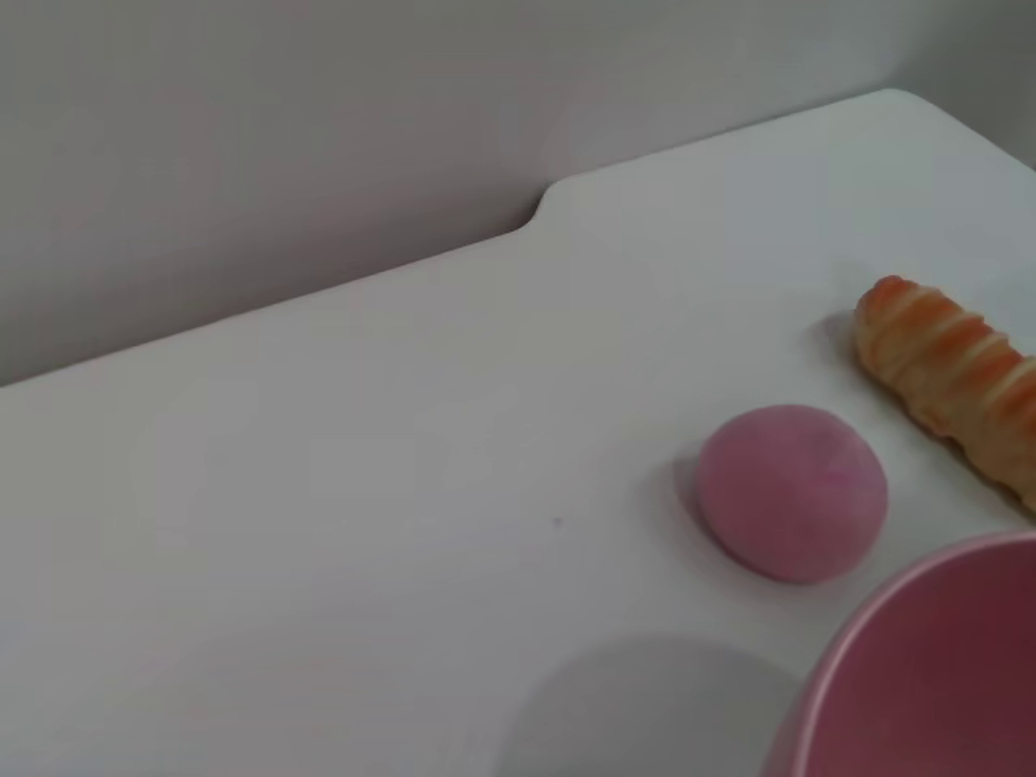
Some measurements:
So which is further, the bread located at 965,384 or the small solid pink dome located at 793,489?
bread
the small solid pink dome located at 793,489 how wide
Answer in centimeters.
6.4
